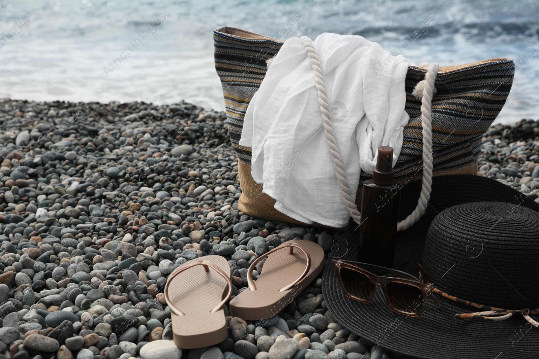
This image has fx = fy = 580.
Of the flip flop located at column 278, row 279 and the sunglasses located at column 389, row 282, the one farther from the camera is the flip flop.
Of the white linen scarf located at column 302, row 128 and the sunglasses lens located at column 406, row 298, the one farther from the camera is the white linen scarf.
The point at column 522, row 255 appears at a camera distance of 71 cm.
